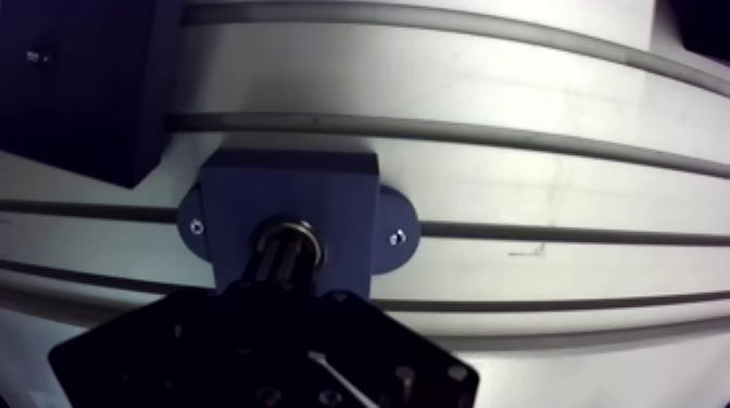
the spot at pixel (275, 60) distance from lens = 17 cm
measured depth of the spot at pixel (148, 270) = 22 cm
the spot at pixel (273, 45) distance from lens = 16 cm
the spot at pixel (326, 77) depth (from camera) = 17 cm
foreground pick, the spot at pixel (113, 316) vs the spot at pixel (41, 100) = the spot at pixel (41, 100)
